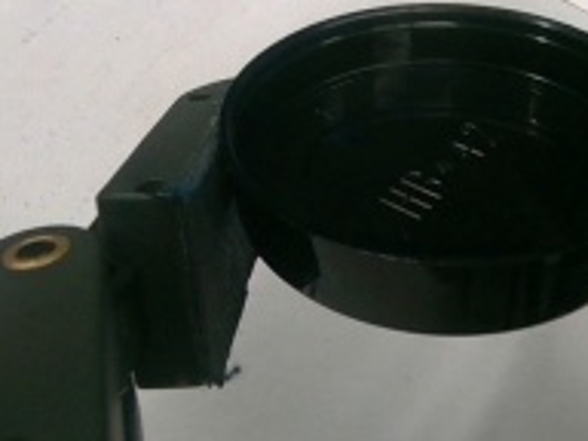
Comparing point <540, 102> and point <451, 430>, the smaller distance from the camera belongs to point <540, 102>.
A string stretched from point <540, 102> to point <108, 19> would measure 17.5 centimetres.
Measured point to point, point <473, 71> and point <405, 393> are 8.1 centimetres apart.
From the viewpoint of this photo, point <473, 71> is 8.8 centimetres away.
